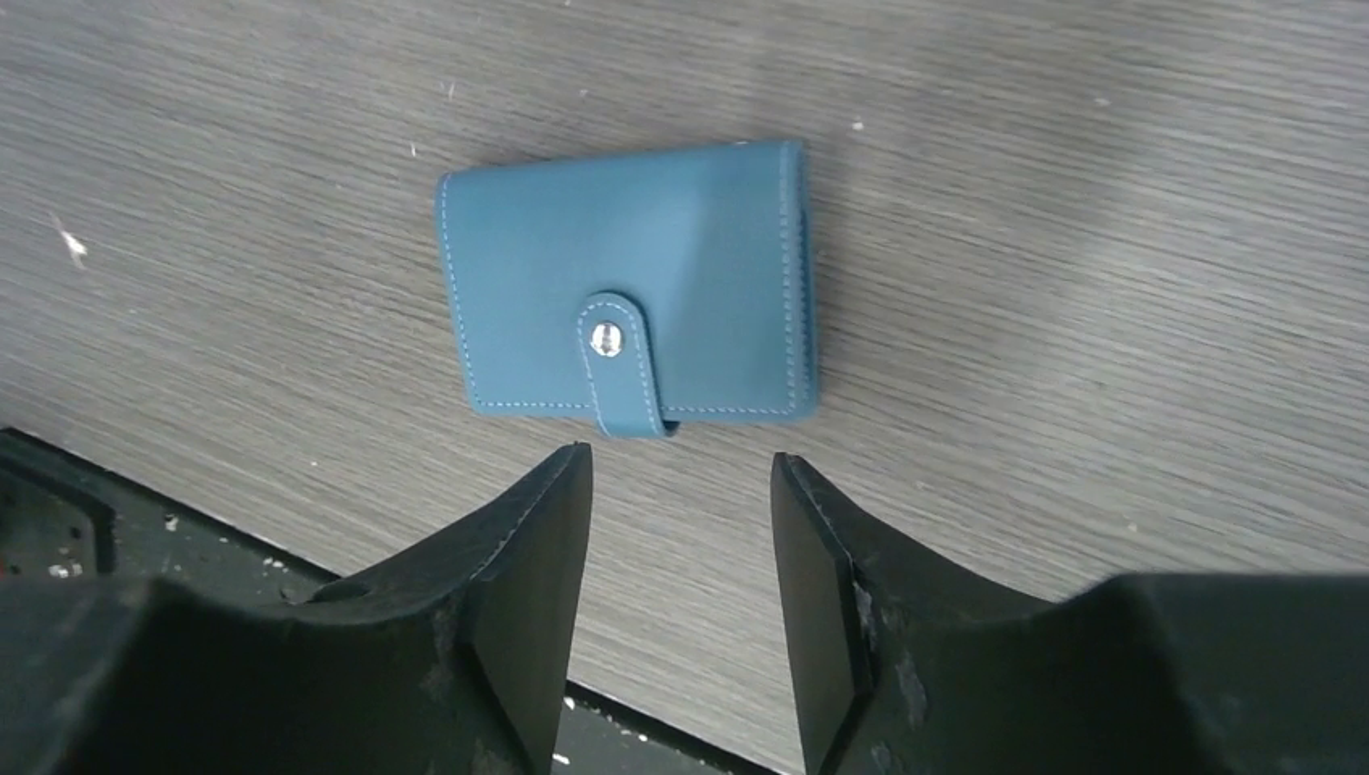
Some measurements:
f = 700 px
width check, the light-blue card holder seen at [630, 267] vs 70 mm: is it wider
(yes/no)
Yes
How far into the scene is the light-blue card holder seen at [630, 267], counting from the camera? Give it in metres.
About 0.188 m
